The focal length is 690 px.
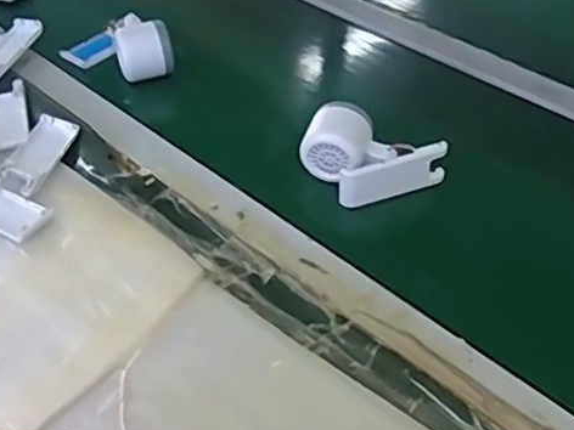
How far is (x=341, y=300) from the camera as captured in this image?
1.781 ft

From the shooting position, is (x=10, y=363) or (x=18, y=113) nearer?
(x=10, y=363)

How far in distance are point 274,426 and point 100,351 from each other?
13.9 centimetres

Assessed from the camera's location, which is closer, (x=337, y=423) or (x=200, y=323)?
(x=337, y=423)

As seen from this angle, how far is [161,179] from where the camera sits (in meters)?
0.64

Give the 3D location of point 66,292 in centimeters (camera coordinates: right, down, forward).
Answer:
(-17.2, 6.0, 54.1)

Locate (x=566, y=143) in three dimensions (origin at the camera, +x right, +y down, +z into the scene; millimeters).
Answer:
(326, -83, 808)

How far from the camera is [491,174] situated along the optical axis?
2.005 ft

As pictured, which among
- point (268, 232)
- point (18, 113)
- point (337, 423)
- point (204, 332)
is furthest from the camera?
point (18, 113)

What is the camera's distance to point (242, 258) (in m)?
0.57

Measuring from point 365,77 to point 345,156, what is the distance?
323 millimetres

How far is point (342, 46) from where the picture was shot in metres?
0.90

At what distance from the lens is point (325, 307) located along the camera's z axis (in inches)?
21.21

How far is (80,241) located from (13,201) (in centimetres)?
8.9

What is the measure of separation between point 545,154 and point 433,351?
40.9 cm

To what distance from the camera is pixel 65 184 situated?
62.4cm

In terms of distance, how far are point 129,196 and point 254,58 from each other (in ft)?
1.07

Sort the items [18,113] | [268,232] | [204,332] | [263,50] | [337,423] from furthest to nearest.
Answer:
[263,50]
[18,113]
[268,232]
[204,332]
[337,423]

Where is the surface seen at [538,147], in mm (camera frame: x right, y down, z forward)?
(297, -80, 819)

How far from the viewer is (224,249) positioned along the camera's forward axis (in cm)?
57.6

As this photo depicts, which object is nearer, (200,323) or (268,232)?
(200,323)

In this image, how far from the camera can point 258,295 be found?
0.55 m

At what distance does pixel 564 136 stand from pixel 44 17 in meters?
0.62
